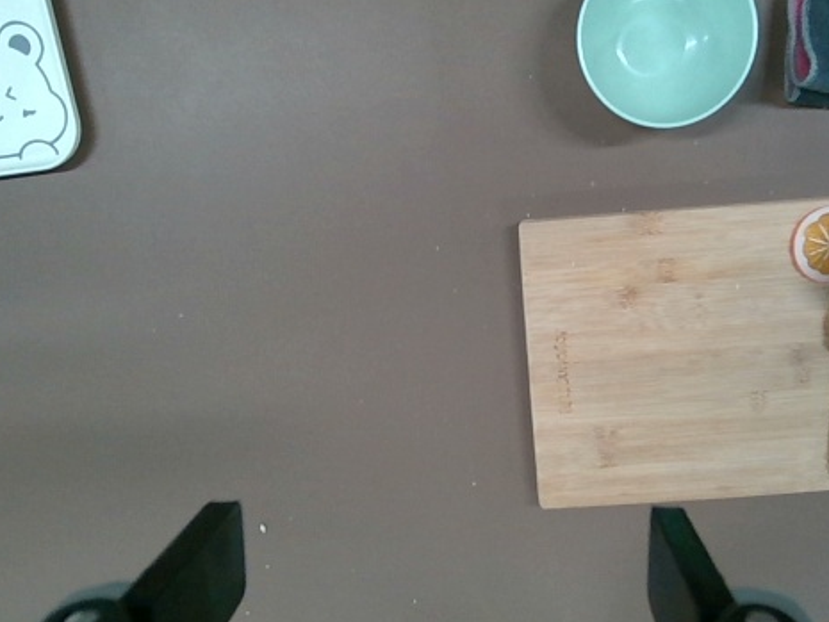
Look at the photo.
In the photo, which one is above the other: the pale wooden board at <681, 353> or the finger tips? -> The pale wooden board at <681, 353>.
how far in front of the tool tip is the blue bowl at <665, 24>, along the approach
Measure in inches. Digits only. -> 13.7
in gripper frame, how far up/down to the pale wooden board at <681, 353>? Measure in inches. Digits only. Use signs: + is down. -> 1.8
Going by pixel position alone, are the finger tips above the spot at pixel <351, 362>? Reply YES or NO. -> NO.
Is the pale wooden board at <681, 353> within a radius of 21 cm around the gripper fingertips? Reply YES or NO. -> NO.
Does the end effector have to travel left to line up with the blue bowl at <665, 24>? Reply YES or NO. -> NO.
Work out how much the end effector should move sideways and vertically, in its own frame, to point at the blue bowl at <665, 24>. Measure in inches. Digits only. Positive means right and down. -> (5.2, -7.7)
